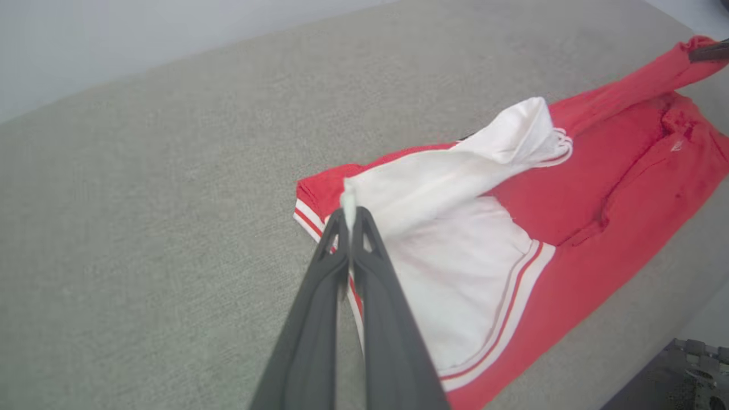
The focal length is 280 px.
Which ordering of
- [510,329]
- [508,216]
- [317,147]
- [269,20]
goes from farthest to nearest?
[269,20]
[317,147]
[508,216]
[510,329]

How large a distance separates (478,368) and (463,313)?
3.4 cm

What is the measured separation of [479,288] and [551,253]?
0.214ft

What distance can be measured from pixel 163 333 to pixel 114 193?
5.34 inches

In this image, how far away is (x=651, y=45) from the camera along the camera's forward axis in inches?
14.72

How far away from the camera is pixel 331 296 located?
68mm

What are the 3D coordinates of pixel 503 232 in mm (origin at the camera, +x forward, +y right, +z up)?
(217, 109, -29)

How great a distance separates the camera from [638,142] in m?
0.279

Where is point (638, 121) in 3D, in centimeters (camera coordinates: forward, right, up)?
(29.2, 29.8, 8.2)

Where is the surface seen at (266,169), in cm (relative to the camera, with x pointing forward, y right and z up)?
(24.7, -8.8, 2.4)

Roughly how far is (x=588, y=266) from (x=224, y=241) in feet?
0.929

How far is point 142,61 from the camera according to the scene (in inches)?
14.57

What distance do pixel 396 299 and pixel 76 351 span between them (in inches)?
9.79

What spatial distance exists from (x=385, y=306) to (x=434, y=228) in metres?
0.158

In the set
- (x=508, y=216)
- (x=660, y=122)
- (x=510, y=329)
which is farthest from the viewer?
(x=660, y=122)

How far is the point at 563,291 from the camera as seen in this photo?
0.203 meters

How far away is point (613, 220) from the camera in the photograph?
8.95 inches

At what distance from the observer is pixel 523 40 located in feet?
1.160

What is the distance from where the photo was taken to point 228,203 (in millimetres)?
230

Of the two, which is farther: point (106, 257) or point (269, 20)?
point (269, 20)

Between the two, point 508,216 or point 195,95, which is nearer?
point 508,216

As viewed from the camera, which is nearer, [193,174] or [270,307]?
[270,307]

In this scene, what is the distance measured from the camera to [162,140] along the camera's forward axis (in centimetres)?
26.4
